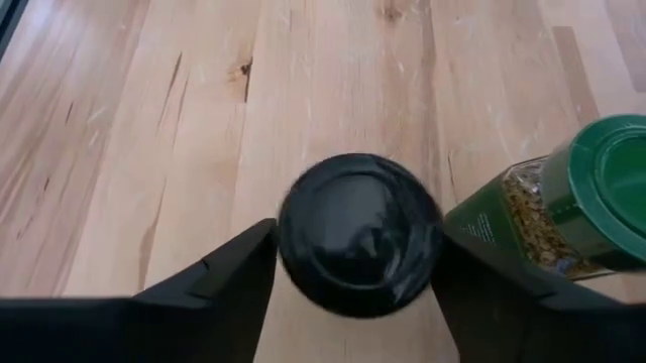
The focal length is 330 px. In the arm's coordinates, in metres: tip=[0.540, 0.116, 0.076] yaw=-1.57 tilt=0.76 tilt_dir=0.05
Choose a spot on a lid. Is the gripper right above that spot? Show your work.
Lid: at (607, 171)
Going straight down, the gripper lands at: (352, 235)
Gap right in the image ≈ 0.069 m
Gap up in the image ≈ 0.011 m
Image right, in the arm's axes = (cos(yaw), sin(yaw)) = (cos(-1.57), sin(-1.57)) = (0.001, -1.000)
Image up, in the arm's axes = (-sin(yaw), cos(yaw)) = (1.000, 0.001)
Move = gap right × image right + gap up × image up = 0.069 × (0.001, -1.000) + 0.011 × (1.000, 0.001) = (0.011, -0.069) m
Target = tip + move = (0.540, 0.116) + (0.011, -0.069) = (0.551, 0.047) m
Length of the move = √(0.011² + (-0.069)²) = 0.070 m
Lined up (within 0.02 m)? 0.070 ≥ 0.02, so no
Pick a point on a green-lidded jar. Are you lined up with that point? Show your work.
Green-lidded jar: at (557, 211)
Going straight down, the gripper lands at: (352, 235)
Gap right in the image ≈ 0.060 m
Gap up in the image ≈ 0.004 m
Image right, in the arm's axes = (cos(yaw), sin(yaw)) = (cos(-1.57), sin(-1.57)) = (0.001, -1.000)
Image up, in the arm's axes = (-sin(yaw), cos(yaw)) = (1.000, 0.001)
Move = gap right × image right + gap up × image up = 0.060 × (0.001, -1.000) + 0.004 × (1.000, 0.001) = (0.004, -0.060) m
Target = tip + move = (0.540, 0.116) + (0.004, -0.060) = (0.544, 0.056) m
Length of the move = √(0.004² + (-0.060)²) = 0.060 m
Lined up (within 0.02 m)? 0.060 ≥ 0.02, so no
